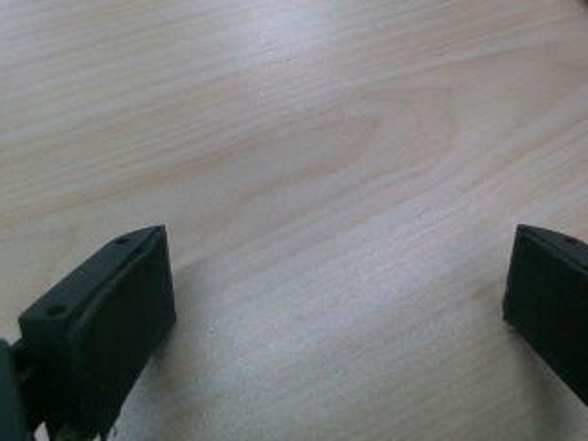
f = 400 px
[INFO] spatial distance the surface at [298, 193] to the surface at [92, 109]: 8 cm
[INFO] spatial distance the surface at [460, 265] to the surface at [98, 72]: 14 cm
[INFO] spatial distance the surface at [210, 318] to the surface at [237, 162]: 5 cm
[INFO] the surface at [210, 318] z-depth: 11 cm
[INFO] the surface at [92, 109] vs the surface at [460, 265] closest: the surface at [460, 265]
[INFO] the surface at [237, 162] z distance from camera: 13 cm
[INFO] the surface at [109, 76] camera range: 15 cm
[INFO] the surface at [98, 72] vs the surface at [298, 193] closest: the surface at [298, 193]
